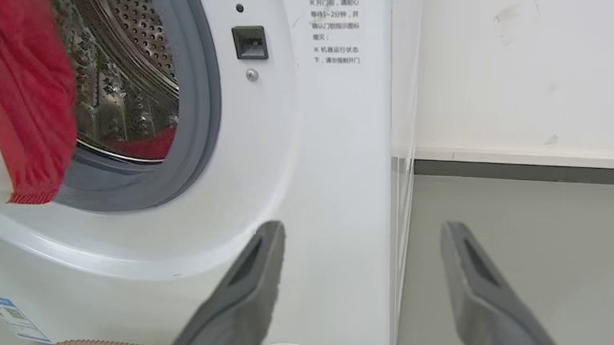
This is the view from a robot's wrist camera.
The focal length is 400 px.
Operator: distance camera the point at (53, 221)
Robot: approx. 18.8 inches
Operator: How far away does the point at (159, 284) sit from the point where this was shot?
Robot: approx. 17.9 inches
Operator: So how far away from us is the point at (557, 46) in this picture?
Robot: approx. 28.6 inches
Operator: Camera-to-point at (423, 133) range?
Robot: approx. 36.3 inches
